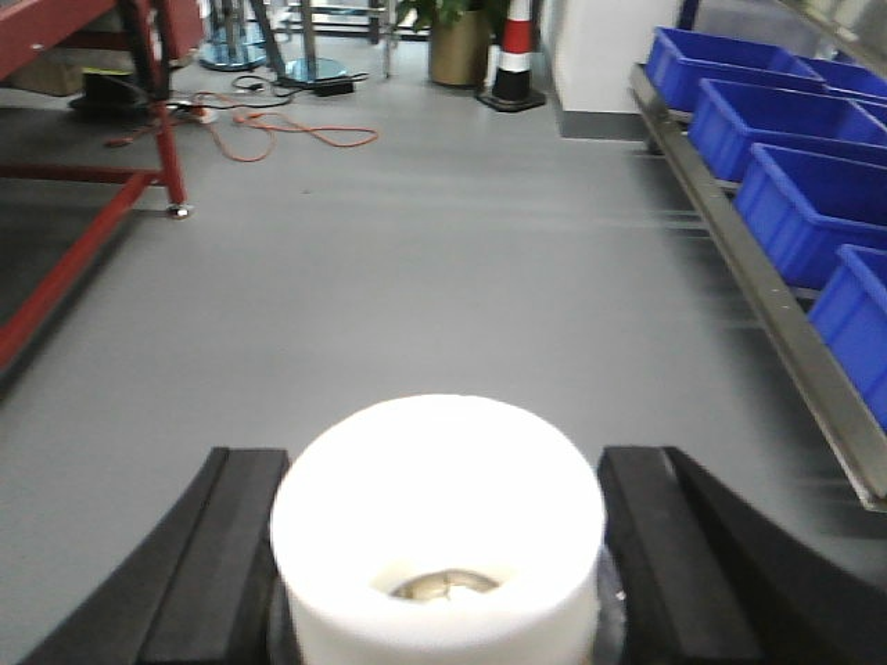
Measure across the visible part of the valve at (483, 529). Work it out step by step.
Real size ≈ 4.9 cm
Opposite edges: (270, 529), (603, 529)
Size in pixels = 603 - 270 = 333 px
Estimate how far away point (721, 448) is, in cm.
158.6
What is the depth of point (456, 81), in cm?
317.2
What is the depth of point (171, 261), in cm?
204.2
